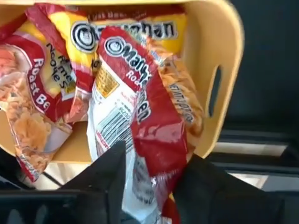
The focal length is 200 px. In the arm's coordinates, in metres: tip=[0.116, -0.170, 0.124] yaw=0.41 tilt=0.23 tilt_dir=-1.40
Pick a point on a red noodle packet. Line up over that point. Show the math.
Red noodle packet: pixel (141, 125)
Where the gripper would land: (146, 148)
Error right in the picture ≈ -0.004 m
Error up in the picture ≈ 0.031 m
Picture right, in the arm's axes = (cos(yaw), sin(yaw)) = (cos(0.41), sin(0.41)) = (0.917, 0.399)
Picture up, in the arm's axes = (-sin(yaw), cos(yaw)) = (-0.399, 0.917)
Move = error right · picture right + error up · picture up = -0.004 · (0.917, 0.399) + 0.031 · (-0.399, 0.917) = (-0.016, 0.027) m
New position = tip + move = (0.116, -0.170) + (-0.016, 0.027) = (0.100, -0.143) m
Distance to move = √((-0.016)² + 0.027²) = 0.031 m
Lined up to begin with (within 0.02 m)? 0.031 ≥ 0.02, so no
